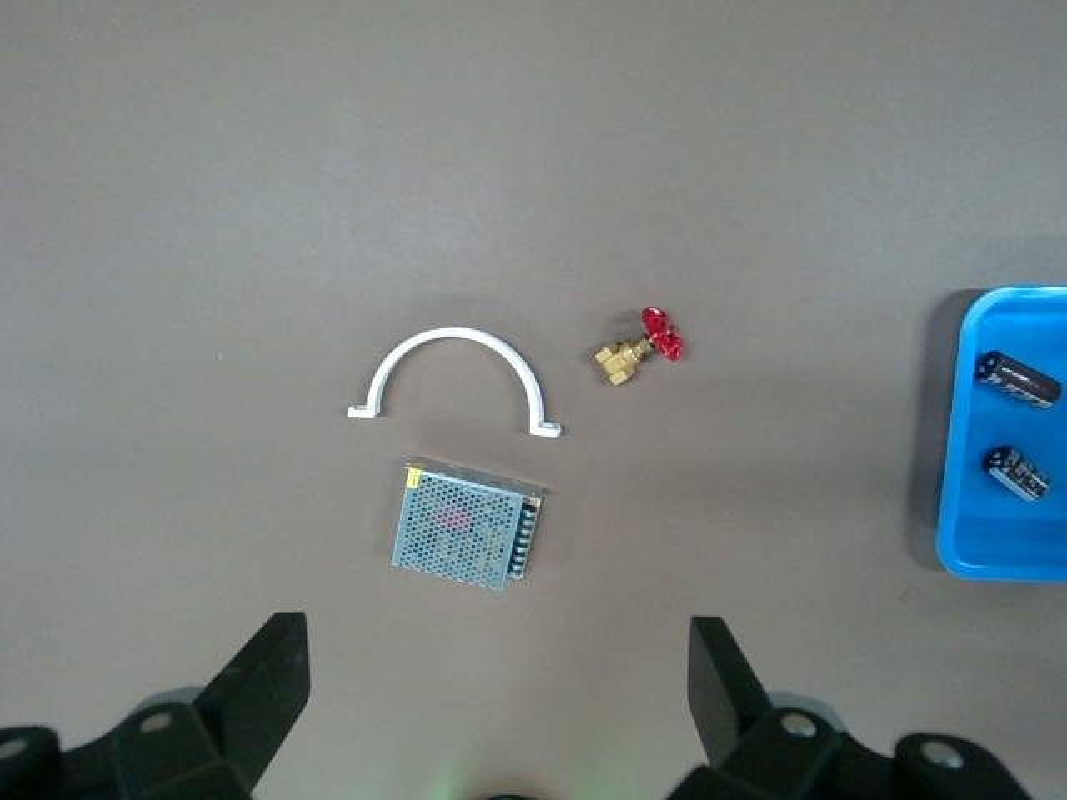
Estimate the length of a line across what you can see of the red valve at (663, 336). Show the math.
Real size ≈ 5.1 cm
Opposite edges: (646, 309), (678, 358)
Size in the image = √((678 − 646)² + (358 − 309)²) = 59 px
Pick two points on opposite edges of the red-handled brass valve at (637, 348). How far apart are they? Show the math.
Real size ≈ 7.0 cm
Opposite edges: (604, 369), (672, 327)
Size in the image = √((672 − 604)² + (369 − 327)²) = 80 px
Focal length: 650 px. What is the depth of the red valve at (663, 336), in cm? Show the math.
Depth = focal length × real size ÷ size in the image = 650 × 5.1 ÷ 59 = 56.2 cm
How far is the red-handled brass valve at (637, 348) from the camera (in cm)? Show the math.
Depth = focal length × real size ÷ size in the image = 650 × 7.0 ÷ 80 = 56.9 cm
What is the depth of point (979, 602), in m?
0.618
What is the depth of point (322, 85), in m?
0.579
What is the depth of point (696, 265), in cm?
58.2
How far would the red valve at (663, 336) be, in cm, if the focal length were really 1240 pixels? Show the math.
Depth = focal length × real size ÷ size in the image = 1240 × 5.1 ÷ 59 = 107.2 cm
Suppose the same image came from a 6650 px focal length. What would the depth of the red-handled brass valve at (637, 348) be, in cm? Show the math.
Depth = focal length × real size ÷ size in the image = 6650 × 7.0 ÷ 80 = 581.9 cm
